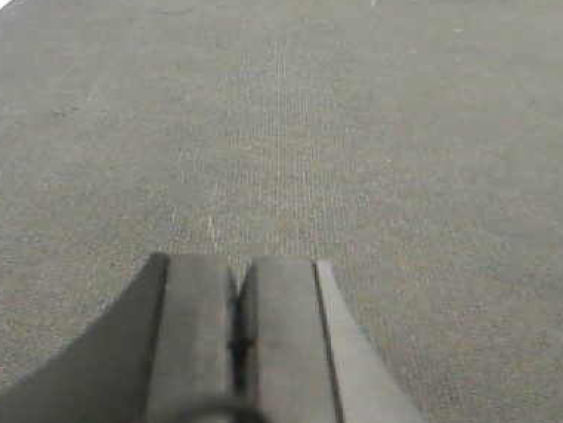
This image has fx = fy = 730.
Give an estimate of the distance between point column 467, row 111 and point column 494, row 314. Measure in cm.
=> 23.3 cm
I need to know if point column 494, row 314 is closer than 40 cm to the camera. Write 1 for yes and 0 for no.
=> 1
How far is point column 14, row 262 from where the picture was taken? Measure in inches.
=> 13.4 in
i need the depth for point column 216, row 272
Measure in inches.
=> 4.3 in
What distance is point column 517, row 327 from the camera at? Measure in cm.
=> 32.8 cm
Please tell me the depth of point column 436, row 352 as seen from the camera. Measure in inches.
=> 12.2 in
